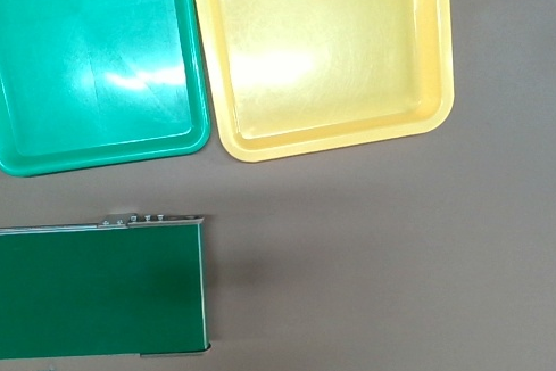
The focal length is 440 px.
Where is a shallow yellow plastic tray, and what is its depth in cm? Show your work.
Position in the image: (328, 42)
Endpoints: (206, 57), (450, 46)
Size in the image = sqrt((450 - 206)**2 + (57 - 46)**2) = 244 px
Physical size ~ 26.5 cm
Distance = focal length * physical size / size in the image = 440 * 26.5 / 244 = 47.8 cm
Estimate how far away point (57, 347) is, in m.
0.500
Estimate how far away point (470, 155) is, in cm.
52.5
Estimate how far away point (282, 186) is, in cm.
53.2
